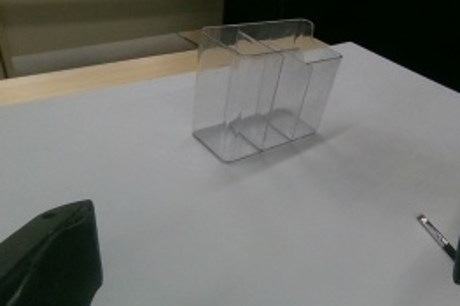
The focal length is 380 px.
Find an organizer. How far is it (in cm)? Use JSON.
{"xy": [263, 88], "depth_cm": 30.7}
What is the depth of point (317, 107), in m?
0.377
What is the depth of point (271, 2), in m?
1.246
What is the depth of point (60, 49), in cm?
139.6
